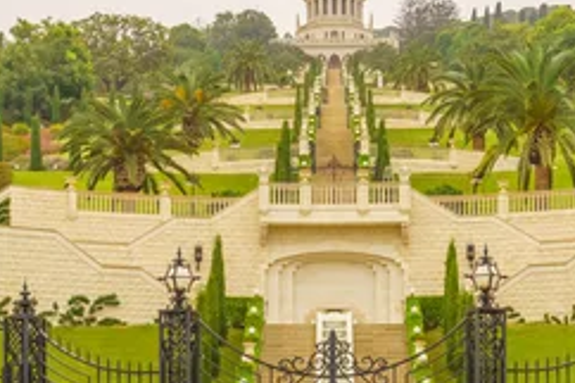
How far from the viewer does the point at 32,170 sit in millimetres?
76133

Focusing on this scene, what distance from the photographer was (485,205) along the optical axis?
49.6 m

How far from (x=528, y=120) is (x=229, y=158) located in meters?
21.5

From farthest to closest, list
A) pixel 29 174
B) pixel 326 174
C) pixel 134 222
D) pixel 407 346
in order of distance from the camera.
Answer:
pixel 29 174 → pixel 326 174 → pixel 134 222 → pixel 407 346

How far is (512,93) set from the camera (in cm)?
5041

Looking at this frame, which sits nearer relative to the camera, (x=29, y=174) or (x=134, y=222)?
(x=134, y=222)

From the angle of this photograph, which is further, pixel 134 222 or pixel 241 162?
pixel 241 162

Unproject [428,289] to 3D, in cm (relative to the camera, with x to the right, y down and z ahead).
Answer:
(424, 292, 4931)

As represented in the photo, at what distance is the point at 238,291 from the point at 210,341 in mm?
14159

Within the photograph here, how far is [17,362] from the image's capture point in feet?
65.2

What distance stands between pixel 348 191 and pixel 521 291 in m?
6.02

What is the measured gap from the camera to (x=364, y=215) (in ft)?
161

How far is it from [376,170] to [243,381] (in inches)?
987

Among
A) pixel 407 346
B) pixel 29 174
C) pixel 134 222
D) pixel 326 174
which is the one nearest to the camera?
pixel 407 346

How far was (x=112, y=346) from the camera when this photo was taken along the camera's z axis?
139 feet

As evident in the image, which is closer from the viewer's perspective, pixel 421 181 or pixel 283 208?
pixel 283 208

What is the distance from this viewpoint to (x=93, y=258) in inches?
1894

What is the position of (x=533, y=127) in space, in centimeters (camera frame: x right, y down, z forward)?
(768, -200, 5121)

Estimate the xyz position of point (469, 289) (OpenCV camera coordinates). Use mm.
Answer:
(5285, 2833, 47800)

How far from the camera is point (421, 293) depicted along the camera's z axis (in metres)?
49.3

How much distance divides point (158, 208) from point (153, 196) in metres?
0.50

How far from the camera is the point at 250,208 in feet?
163

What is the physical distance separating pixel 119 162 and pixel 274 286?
6.79m
